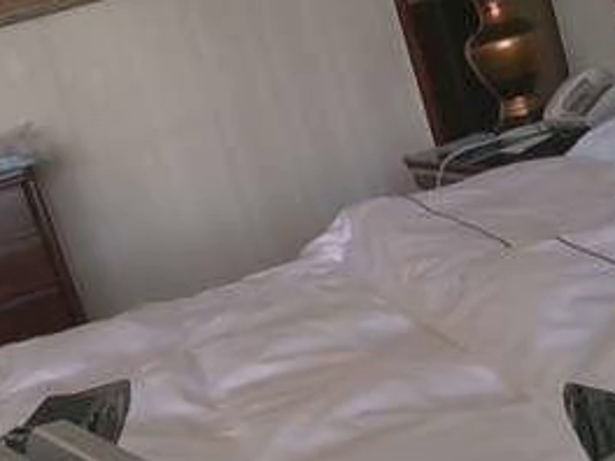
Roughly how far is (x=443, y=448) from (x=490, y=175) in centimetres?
90.9

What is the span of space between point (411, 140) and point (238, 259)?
0.894 m

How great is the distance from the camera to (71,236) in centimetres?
358.9

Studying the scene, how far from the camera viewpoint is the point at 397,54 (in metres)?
3.850

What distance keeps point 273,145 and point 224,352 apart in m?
2.542

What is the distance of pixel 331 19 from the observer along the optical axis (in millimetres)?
3762

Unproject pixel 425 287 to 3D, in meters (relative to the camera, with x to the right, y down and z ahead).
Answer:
(0.151, 0.072, 1.179)

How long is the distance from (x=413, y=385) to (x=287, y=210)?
9.491 ft

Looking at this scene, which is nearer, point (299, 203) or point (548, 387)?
point (548, 387)

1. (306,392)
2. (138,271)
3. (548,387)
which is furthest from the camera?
(138,271)

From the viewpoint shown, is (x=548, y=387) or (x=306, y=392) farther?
(x=306, y=392)

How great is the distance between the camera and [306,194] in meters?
3.815

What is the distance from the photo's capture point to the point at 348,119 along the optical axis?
12.560 ft

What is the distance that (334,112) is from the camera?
3.810 metres

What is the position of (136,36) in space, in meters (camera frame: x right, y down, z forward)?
(-0.675, -0.770, 3.567)

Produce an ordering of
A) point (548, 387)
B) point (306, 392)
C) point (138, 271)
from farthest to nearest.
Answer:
1. point (138, 271)
2. point (306, 392)
3. point (548, 387)

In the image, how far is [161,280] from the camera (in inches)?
145.69

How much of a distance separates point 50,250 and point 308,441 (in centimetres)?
238.4

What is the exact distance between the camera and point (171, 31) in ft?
11.814

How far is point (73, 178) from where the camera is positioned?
3.567 m

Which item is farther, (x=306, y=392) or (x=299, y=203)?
(x=299, y=203)

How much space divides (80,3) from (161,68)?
399 millimetres

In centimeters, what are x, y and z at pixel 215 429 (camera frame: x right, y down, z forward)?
(-10.1, 21.8, 101.1)
